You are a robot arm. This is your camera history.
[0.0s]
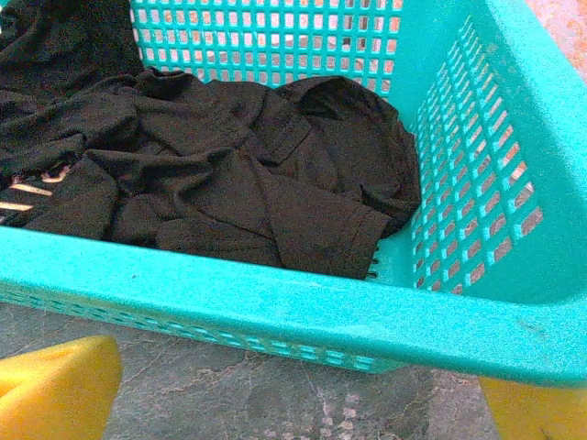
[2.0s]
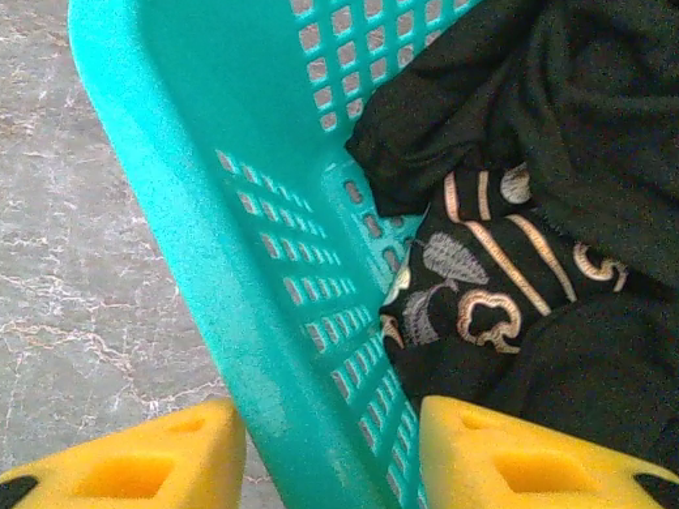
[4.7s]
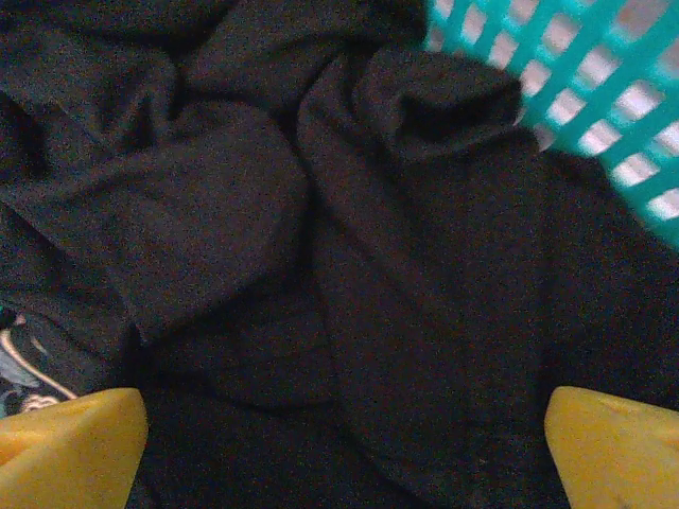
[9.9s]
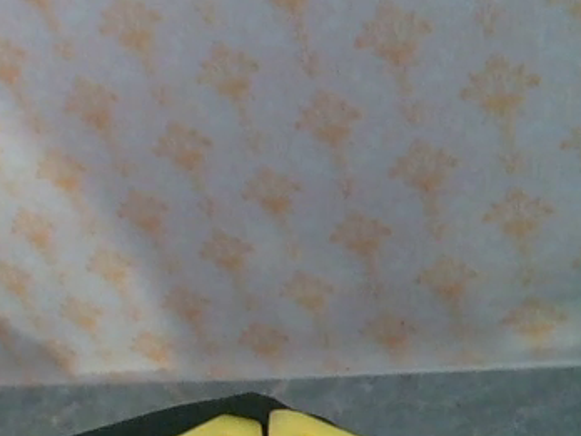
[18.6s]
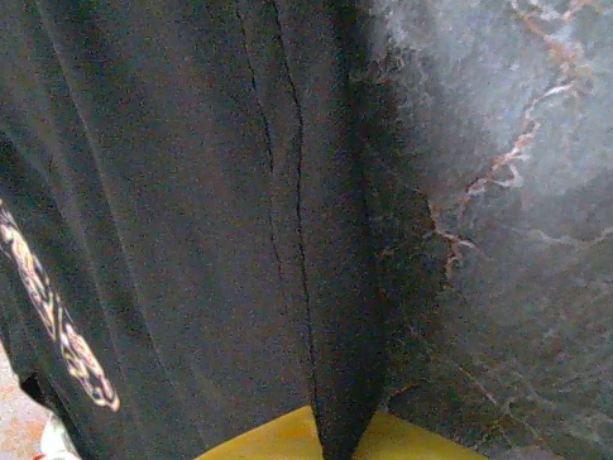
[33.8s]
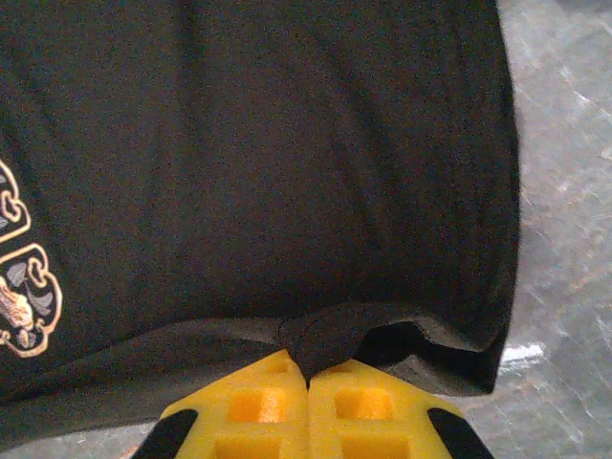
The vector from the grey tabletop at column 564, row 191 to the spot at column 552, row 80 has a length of 3.6 cm.
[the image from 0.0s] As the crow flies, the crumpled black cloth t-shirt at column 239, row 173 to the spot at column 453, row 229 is 11.5 cm.
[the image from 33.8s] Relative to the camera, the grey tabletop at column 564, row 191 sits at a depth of 12.4 cm.
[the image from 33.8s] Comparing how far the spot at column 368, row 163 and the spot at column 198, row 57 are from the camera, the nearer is the spot at column 368, row 163.
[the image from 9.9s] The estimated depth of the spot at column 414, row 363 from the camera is 68.8 cm.
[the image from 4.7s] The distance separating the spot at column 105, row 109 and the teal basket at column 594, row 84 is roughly 12.2 cm.
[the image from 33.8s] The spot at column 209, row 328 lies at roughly 18.4 cm from the camera.
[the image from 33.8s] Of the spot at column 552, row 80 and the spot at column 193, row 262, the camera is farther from the spot at column 193, row 262.
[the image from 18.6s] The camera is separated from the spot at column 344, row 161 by 7.7 cm.
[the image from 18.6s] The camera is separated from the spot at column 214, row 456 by 7.1 cm.
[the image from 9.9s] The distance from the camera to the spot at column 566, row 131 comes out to 52.9 cm.
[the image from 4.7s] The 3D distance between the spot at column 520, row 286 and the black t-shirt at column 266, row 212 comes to 6.9 cm.
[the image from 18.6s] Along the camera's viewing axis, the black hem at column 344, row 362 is 7.9 cm out.
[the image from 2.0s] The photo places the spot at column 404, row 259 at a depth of 16.6 cm.
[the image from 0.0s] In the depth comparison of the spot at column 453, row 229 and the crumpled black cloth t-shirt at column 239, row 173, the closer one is the spot at column 453, row 229.
